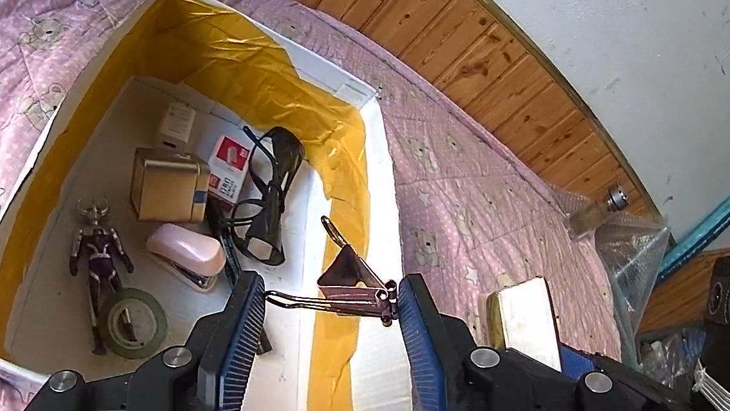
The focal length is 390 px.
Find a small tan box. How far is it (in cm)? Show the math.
Pixel: (168, 183)
Edges: (165, 222), (173, 152)
Size in the image = sqrt((173 - 165)**2 + (222 - 152)**2) = 70 px
Real size ~ 5.1 cm
Depth = focal length * real size / size in the image = 390 * 5.1 / 70 = 28.4 cm
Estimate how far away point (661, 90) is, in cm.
65.4
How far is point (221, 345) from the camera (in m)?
0.083
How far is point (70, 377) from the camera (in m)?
0.065
